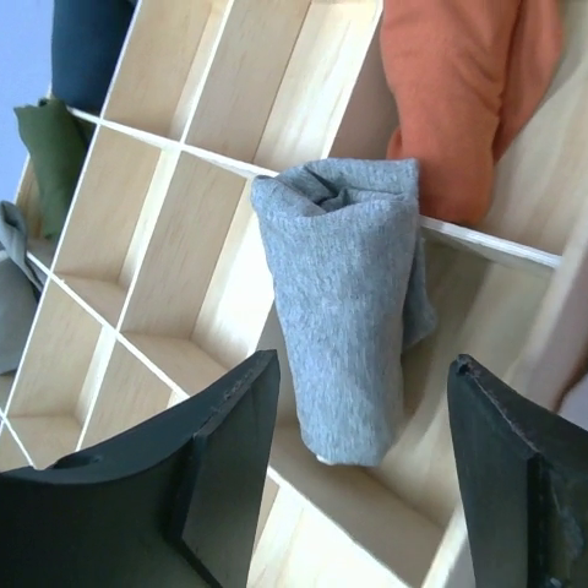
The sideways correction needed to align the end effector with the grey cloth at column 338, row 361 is 0.007 metres left.
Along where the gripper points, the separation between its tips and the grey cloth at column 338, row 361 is 0.017 metres.
